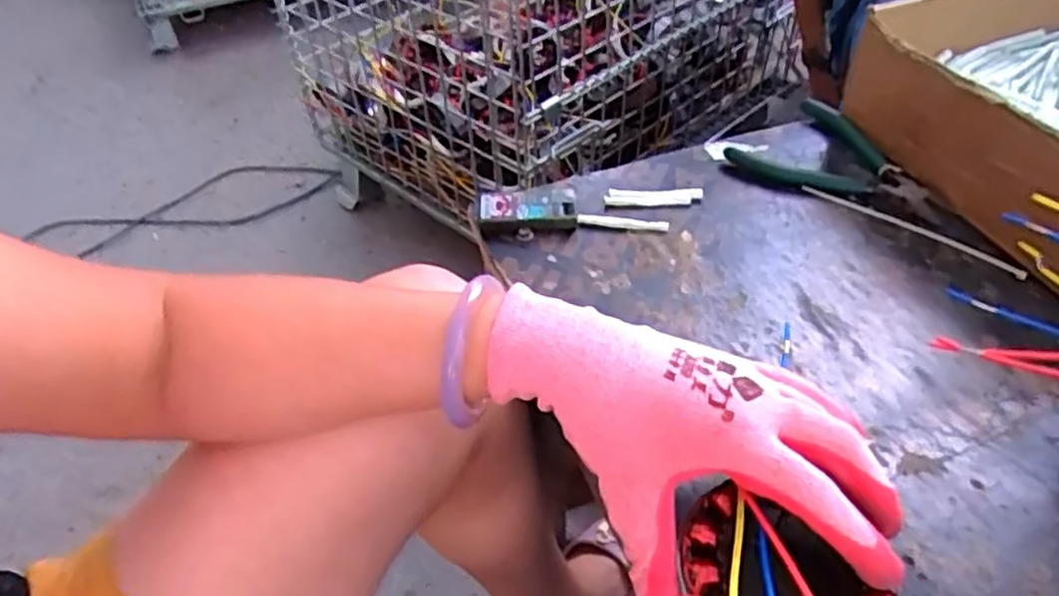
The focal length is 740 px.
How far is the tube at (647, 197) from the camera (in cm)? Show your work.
Opposite edges: (603, 198), (703, 197)
Actual size ≈ 7.1 cm
Size in pixels = √((703 - 603)² + (198 - 197)²) = 100 px
Distance from the camera = focal length · actual size / size in pixels = 740 · 7.1 / 100 = 52.5 cm
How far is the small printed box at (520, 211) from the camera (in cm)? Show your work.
Opposite edges: (476, 214), (575, 208)
Actual size ≈ 6.9 cm
Size in pixels = √((575 - 476)² + (214 - 208)²) = 99 px
Distance from the camera = focal length · actual size / size in pixels = 740 · 6.9 / 99 = 51.6 cm
